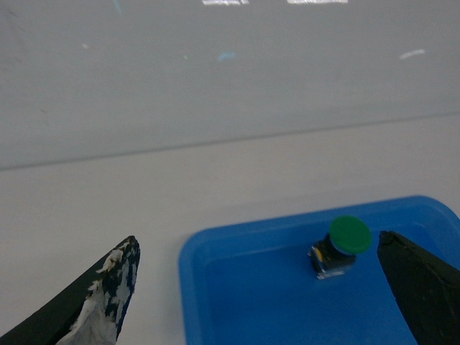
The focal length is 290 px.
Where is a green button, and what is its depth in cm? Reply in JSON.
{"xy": [350, 235], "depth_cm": 25.6}
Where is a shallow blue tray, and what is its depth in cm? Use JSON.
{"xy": [251, 287], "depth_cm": 29.3}
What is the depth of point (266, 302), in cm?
28.5
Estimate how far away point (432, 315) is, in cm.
7.7
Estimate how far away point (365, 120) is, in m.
0.506
